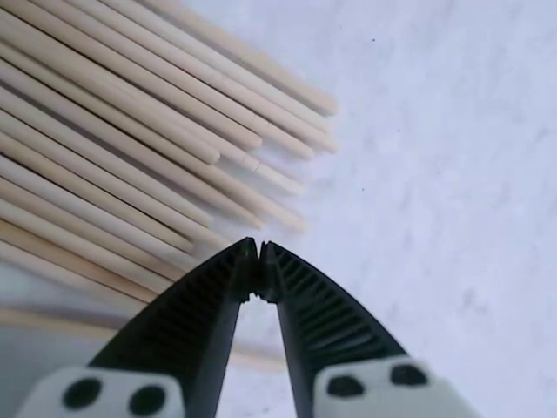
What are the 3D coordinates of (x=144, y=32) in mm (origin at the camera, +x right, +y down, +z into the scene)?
(-48, -64, 148)

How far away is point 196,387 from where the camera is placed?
79 mm

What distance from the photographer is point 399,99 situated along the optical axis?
0.176 m

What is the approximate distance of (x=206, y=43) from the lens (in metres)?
0.155

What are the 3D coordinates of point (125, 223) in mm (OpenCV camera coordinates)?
(-53, 7, 143)

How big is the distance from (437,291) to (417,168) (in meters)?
0.057

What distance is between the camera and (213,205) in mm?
151

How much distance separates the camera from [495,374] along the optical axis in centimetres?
19.1

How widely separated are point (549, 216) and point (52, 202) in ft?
0.730

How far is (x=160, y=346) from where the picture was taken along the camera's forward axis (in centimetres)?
8.9

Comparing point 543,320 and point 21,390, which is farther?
point 543,320

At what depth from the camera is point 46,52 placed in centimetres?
13.8

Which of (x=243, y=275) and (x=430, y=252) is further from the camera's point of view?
(x=430, y=252)

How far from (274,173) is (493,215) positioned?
11.0 centimetres

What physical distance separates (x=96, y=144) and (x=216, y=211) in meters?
0.049

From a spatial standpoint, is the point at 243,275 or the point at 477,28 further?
the point at 477,28

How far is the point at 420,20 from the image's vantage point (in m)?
0.178

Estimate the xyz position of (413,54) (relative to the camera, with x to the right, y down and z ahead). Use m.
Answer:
(0.063, -0.066, 0.177)

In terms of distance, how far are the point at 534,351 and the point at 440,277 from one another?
0.068 metres

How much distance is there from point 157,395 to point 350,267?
111 millimetres

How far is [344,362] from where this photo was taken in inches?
3.28
